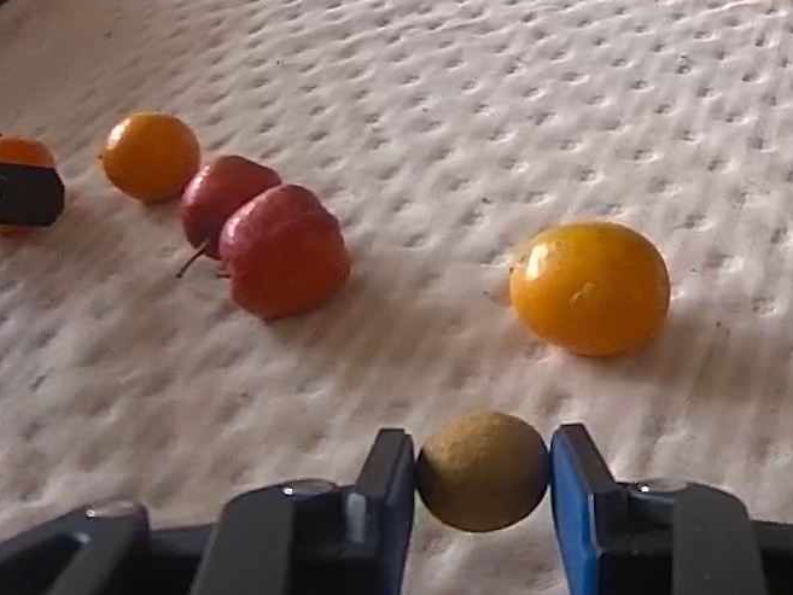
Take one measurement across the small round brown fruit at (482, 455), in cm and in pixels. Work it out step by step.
True size ≈ 1.9 cm
Edge pixels: (482, 412), (482, 534)
Size in pixels = 534 − 412 = 122 px
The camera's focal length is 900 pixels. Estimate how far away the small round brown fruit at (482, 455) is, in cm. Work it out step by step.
Distance from the camera = focal length × true size ÷ size in pixels = 900 × 1.9 ÷ 122 = 14.0 cm
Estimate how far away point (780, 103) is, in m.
0.298
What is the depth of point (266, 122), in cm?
33.1
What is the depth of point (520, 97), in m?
0.323
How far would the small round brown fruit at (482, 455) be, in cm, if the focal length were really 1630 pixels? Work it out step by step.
Distance from the camera = focal length × true size ÷ size in pixels = 1630 × 1.9 ÷ 122 = 25.4 cm
